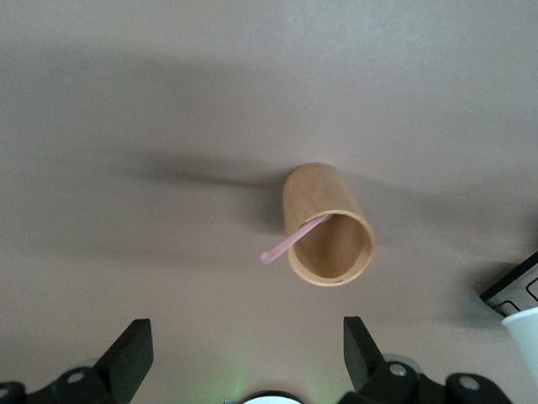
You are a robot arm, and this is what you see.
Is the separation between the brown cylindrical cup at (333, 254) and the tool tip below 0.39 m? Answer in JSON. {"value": true}
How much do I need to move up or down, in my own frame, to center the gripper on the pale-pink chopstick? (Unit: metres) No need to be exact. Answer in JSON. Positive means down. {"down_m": -0.02}
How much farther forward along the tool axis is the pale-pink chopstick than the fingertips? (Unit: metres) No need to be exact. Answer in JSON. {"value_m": 0.06}
